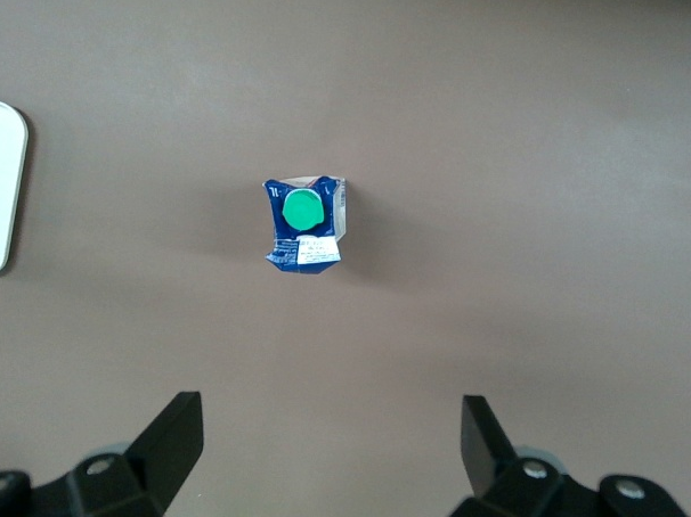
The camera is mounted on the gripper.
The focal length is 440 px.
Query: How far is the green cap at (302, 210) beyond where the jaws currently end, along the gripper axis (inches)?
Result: ~8.0 inches.
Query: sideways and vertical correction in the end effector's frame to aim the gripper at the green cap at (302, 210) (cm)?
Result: Left 3.8 centimeters, up 6.5 centimeters.
